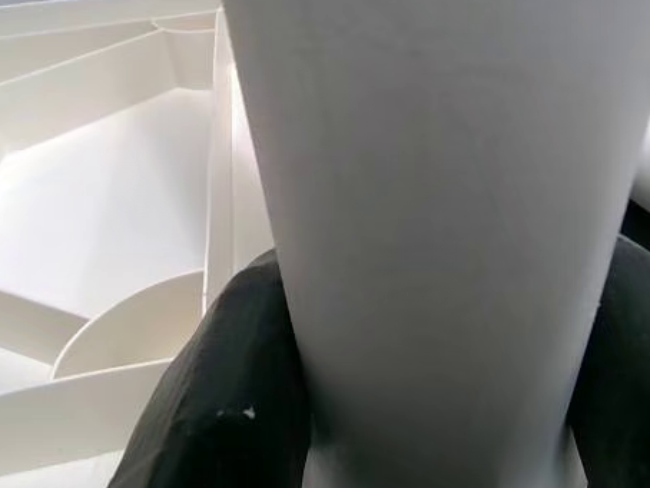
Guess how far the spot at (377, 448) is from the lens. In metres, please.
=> 0.068 m, roughly.
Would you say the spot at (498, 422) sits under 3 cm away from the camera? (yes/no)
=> no
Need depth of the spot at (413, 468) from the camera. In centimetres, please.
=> I'd estimate 6.7 cm.
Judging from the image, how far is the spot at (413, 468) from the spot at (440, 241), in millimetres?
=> About 31 mm apart.
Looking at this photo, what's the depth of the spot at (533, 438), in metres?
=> Somewhere near 0.065 m.
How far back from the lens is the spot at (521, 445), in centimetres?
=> Close to 6.5 cm.
